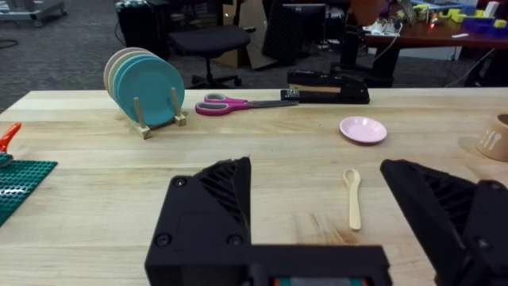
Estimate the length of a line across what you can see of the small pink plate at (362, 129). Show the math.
Actual size ~ 7.9 cm
Opposite edges: (340, 123), (386, 135)
Size in pixels = sqrt((386 - 340)**2 + (135 - 123)**2) = 48 px
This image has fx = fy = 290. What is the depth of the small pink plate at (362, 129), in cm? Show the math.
Depth = focal length * actual size / size in pixels = 290 * 7.9 / 48 = 47.7 cm
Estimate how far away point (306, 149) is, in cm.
47.8
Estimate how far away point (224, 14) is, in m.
2.712
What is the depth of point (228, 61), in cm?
295.0
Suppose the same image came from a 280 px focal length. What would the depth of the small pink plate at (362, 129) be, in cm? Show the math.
Depth = focal length * actual size / size in pixels = 280 * 7.9 / 48 = 46.1 cm
